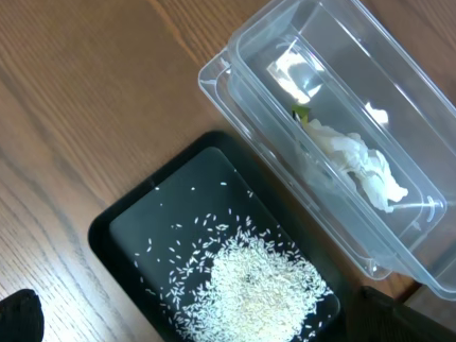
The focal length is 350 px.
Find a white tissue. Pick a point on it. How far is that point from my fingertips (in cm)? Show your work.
Where the fingertips would meet: at (188, 306), depth ≈ 9.5 cm
White tissue: at (357, 160), depth ≈ 35.9 cm
Forward = object depth - fingertip depth = 35.9 - 9.5 = 26.4 cm
Right of the fingertips ≈ 17.4 cm
Down from the fingertips ≈ -5.9 cm
Total distance = sqrt(forward^2 + right^2 + down^2) = sqrt(26.4^2 + 17.4^2 + (-5.9)^2) = 32.2 cm
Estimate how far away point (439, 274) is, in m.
0.342
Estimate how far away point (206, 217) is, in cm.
39.5
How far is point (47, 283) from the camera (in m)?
0.376
